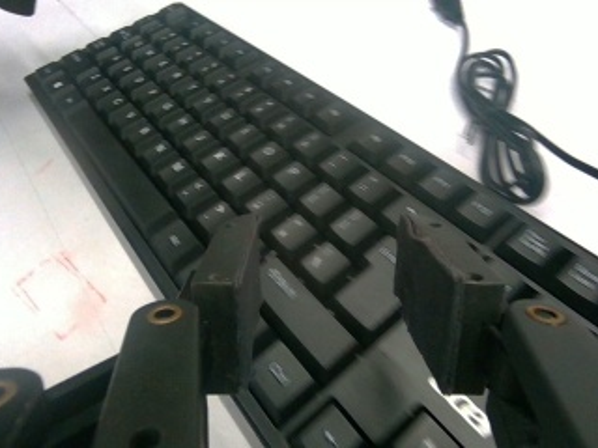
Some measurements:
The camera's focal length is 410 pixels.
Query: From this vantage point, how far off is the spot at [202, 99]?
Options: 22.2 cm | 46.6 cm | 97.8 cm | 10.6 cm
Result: 22.2 cm
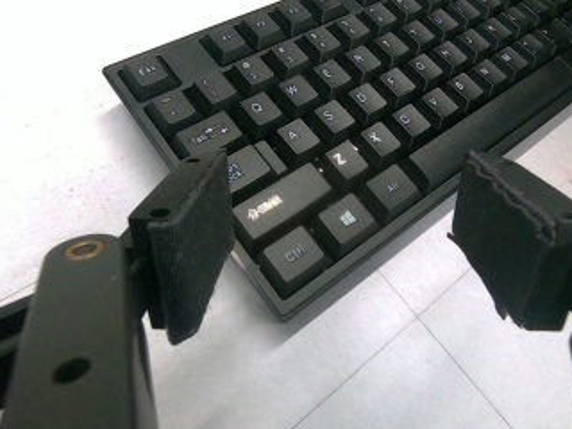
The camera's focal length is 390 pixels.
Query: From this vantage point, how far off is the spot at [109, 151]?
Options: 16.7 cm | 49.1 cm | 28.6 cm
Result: 16.7 cm
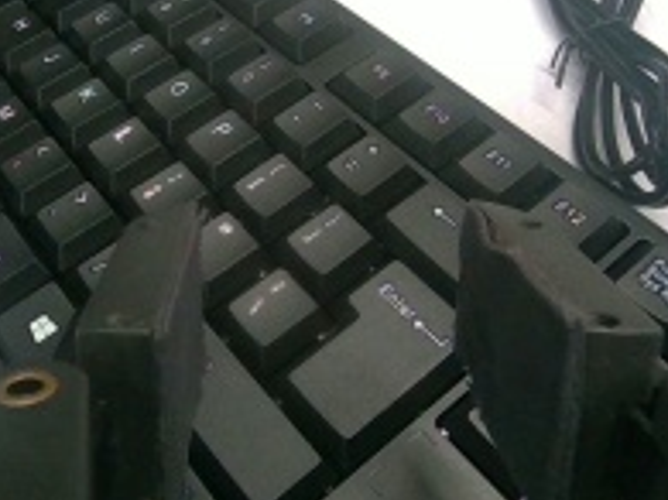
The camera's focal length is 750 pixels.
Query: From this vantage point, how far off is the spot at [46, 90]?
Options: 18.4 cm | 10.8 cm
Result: 18.4 cm
